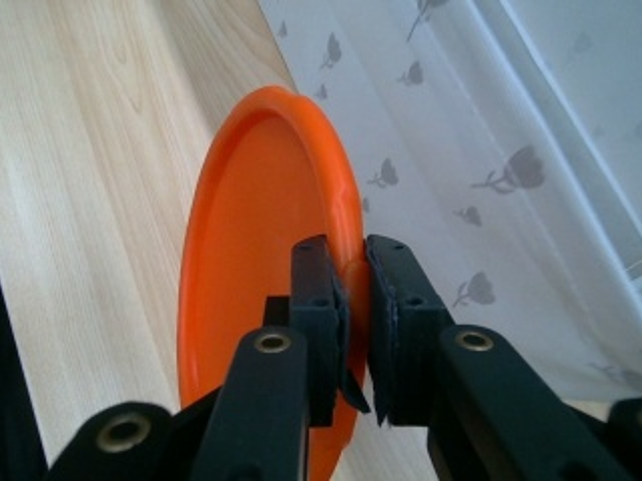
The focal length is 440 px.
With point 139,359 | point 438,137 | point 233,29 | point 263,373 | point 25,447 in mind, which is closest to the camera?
point 263,373

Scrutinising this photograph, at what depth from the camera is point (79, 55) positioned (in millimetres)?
353

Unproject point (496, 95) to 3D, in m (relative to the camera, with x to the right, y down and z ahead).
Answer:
(0.077, -0.064, 0.193)

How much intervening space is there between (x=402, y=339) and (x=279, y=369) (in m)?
0.024

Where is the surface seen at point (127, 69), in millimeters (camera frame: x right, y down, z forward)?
(-161, -143, 359)

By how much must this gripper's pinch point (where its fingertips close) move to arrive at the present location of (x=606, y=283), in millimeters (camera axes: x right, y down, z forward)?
(108, 11, 63)

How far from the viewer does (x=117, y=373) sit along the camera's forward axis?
0.291 m

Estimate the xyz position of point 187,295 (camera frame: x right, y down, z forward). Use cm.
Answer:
(-7.8, 3.2, 25.4)

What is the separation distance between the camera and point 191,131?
356 mm

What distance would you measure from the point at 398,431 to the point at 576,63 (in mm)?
390

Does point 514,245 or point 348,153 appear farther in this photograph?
point 348,153

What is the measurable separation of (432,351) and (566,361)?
0.541 feet

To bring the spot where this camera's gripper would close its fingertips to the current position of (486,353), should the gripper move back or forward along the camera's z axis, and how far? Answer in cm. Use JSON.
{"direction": "back", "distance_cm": 4.2}

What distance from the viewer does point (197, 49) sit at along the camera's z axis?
1.244 feet

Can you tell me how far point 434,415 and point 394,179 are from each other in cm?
22.3

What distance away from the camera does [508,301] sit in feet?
0.747

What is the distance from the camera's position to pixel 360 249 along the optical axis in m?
0.112

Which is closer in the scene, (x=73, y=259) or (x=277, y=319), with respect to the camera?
(x=277, y=319)

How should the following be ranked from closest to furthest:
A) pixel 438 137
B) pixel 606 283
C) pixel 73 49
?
pixel 606 283, pixel 438 137, pixel 73 49

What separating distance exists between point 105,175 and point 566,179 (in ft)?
1.002

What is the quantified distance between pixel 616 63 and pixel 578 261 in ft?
1.060

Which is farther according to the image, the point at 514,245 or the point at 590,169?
the point at 590,169

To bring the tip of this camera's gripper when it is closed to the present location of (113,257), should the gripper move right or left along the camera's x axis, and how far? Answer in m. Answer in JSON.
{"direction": "left", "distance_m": 0.157}

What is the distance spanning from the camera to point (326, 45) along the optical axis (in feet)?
1.014

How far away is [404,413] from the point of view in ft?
0.266

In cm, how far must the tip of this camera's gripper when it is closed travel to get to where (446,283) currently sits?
17.5

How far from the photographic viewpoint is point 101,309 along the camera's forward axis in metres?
0.301
